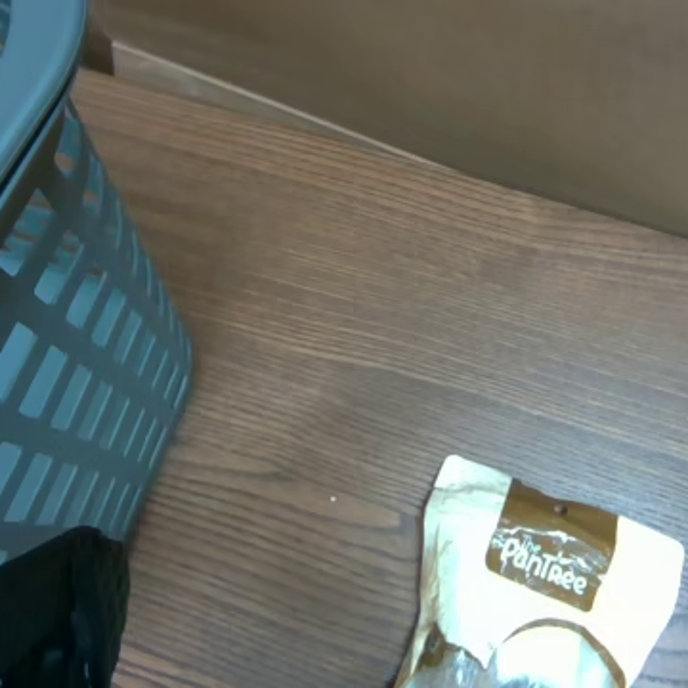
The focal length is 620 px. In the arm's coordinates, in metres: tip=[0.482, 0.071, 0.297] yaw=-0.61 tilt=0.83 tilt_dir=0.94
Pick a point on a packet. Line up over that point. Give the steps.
Packet: pixel (549, 580)
Going straight down, the gripper lands at: (397, 585)
Offset right in the image ~ 0.088 m
Offset up in the image ~ 0.004 m
Image right, in the arm's axes = (cos(yaw), sin(yaw)) = (cos(-0.61), sin(-0.61)) = (0.820, -0.573)
Image up, in the arm's axes = (-sin(yaw), cos(yaw)) = (0.573, 0.820)
Move = offset right * image right + offset up * image up = 0.088 * (0.820, -0.573) + 0.004 * (0.573, 0.820) = (0.074, -0.047) m
Goal = tip + move = (0.482, 0.071) + (0.074, -0.047) = (0.556, 0.024) m
Length of the move = sqrt(0.074**2 + (-0.047)**2) = 0.088 m
Lined up before moving (within 0.02 m)? 0.088 >= 0.02, so no
